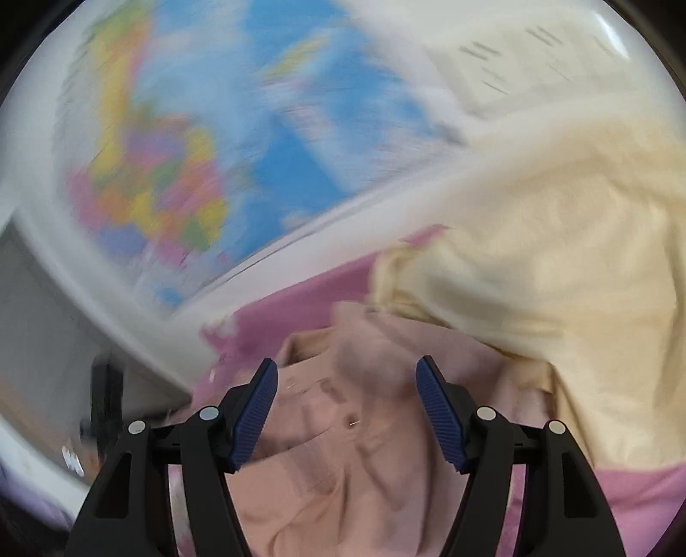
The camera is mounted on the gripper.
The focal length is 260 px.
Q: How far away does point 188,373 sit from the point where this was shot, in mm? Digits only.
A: 1170
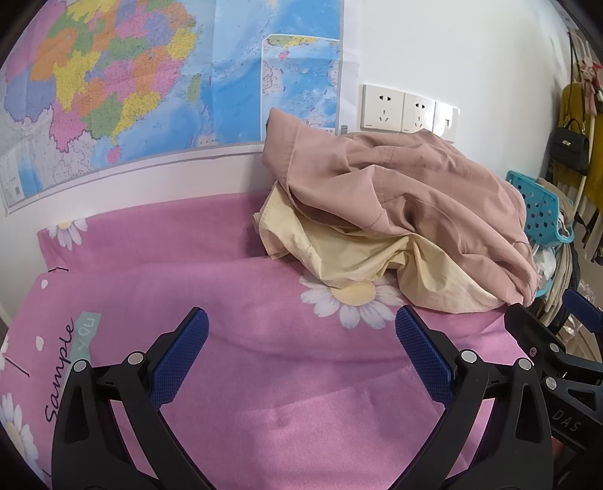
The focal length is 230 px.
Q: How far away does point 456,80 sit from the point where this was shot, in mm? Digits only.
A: 340
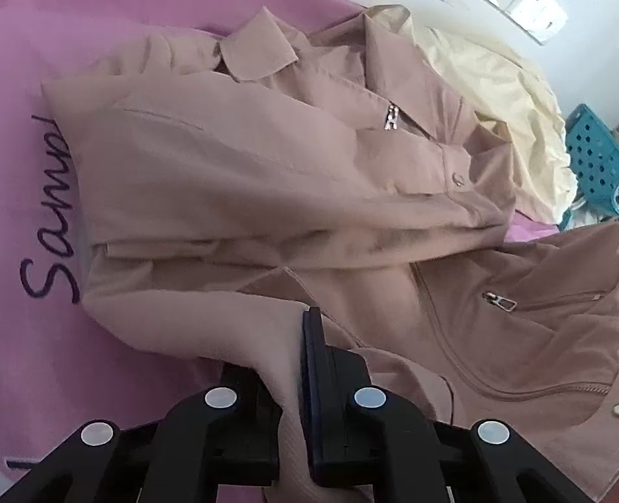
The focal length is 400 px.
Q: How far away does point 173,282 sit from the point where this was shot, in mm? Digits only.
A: 213
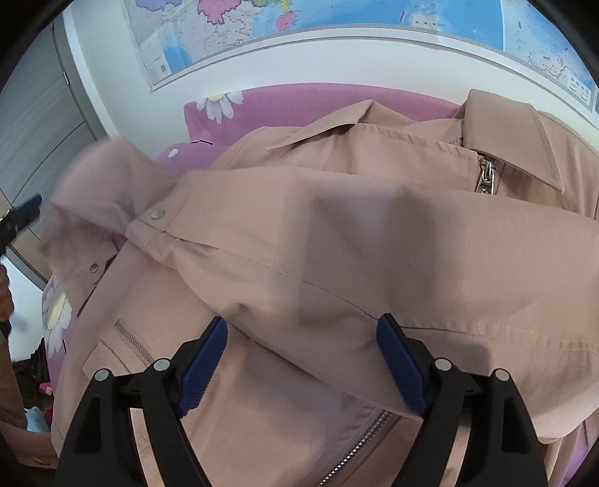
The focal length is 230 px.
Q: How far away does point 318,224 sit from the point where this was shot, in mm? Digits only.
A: 133
